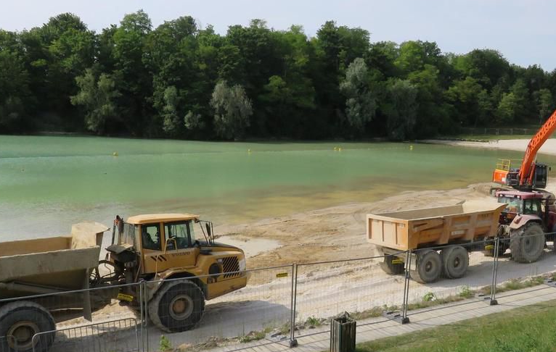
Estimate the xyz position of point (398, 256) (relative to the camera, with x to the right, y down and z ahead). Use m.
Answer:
(3.34, 2.22, 14.95)

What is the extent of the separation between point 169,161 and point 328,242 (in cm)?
3422

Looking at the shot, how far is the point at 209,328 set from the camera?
12.4 m

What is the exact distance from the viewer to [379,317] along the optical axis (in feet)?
41.3

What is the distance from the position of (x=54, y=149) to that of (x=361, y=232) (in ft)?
155

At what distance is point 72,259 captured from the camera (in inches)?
430

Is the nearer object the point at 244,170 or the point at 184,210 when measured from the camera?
the point at 184,210

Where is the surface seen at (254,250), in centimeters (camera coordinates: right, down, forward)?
(-89, 289, 2134)

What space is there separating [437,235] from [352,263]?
138 inches

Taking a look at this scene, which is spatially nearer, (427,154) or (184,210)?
(184,210)

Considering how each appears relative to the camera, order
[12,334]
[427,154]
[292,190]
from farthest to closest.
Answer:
[427,154] > [292,190] > [12,334]

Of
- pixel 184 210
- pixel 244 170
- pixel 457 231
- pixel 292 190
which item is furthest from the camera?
pixel 244 170

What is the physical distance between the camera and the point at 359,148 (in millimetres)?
78632

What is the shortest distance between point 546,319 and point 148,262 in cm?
834

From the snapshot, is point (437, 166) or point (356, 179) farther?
point (437, 166)

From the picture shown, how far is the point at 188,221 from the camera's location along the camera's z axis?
12668 mm

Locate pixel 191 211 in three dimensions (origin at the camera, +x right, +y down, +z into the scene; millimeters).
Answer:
(-4503, 1896, 29111)

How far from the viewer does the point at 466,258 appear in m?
16.5

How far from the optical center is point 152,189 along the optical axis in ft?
118

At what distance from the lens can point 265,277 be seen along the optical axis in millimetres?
17463

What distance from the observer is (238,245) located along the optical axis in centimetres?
2207

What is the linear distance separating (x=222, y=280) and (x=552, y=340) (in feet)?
23.3

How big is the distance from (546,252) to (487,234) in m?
3.72
